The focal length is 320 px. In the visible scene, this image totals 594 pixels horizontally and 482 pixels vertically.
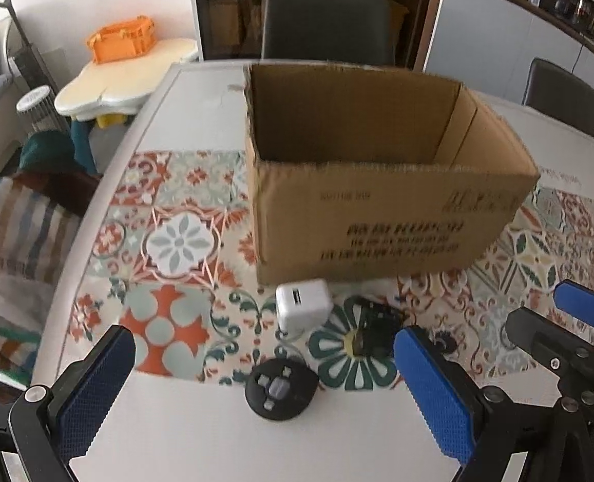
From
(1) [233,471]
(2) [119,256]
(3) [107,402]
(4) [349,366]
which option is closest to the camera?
(3) [107,402]

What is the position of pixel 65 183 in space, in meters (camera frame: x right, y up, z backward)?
(-0.335, 0.084, -0.365)

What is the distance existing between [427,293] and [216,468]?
263mm

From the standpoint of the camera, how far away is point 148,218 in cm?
33.9

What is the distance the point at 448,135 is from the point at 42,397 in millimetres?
403

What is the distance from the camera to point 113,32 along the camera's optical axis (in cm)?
107.5

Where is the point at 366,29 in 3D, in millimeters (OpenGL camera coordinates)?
(220, 612, -756)

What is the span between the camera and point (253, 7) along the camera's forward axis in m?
0.979

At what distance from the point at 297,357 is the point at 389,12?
3.112ft

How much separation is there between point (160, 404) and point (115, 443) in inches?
2.42

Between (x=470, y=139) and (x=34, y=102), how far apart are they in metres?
1.506

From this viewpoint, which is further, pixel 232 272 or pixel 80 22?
pixel 80 22

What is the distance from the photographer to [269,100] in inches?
11.18

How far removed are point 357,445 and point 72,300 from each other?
31.8 cm

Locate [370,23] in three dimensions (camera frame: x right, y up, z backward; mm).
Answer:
(231, 628, -745)

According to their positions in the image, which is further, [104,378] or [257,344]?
[257,344]

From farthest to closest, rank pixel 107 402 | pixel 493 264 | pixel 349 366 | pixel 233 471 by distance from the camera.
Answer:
1. pixel 493 264
2. pixel 349 366
3. pixel 233 471
4. pixel 107 402

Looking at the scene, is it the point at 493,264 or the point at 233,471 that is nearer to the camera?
the point at 233,471

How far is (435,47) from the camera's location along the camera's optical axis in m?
0.897

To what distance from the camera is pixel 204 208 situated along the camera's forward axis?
0.352 meters

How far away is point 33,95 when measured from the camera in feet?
3.037

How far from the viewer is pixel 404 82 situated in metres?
0.279

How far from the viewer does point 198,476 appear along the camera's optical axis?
0.200 metres
